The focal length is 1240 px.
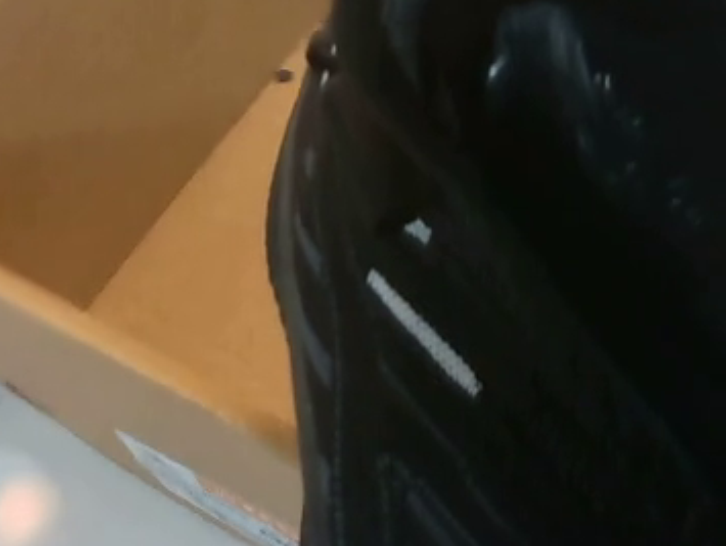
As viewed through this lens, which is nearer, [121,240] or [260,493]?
[260,493]

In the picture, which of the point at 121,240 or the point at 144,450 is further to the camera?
the point at 121,240

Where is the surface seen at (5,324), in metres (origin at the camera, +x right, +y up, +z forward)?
(-0.092, -0.013, 0.316)

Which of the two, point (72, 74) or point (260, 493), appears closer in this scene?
point (260, 493)

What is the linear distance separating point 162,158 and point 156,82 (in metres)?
0.03

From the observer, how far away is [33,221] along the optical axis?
0.40 metres

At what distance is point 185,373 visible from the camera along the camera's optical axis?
0.28 m

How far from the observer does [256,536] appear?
0.36 metres

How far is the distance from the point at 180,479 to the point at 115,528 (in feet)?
0.22

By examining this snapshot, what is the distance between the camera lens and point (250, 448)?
0.28 metres

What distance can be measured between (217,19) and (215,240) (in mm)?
77

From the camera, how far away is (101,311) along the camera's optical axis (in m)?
0.44

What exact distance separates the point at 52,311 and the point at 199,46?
0.17m

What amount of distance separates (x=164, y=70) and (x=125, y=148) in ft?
0.10

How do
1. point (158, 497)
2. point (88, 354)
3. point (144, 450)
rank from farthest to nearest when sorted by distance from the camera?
1. point (158, 497)
2. point (144, 450)
3. point (88, 354)

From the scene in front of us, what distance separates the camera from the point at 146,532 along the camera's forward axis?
0.40m

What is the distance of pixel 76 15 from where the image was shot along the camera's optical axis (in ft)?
1.27

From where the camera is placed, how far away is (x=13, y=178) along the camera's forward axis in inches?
15.15

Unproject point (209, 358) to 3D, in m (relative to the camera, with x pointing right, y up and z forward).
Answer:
(-0.053, -0.030, 0.426)

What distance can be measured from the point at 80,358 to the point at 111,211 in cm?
13.9

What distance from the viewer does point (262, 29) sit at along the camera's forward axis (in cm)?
46.6

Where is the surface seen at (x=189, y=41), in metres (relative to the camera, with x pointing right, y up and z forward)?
(-0.060, 0.079, 0.435)

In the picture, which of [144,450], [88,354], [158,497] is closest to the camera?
[88,354]
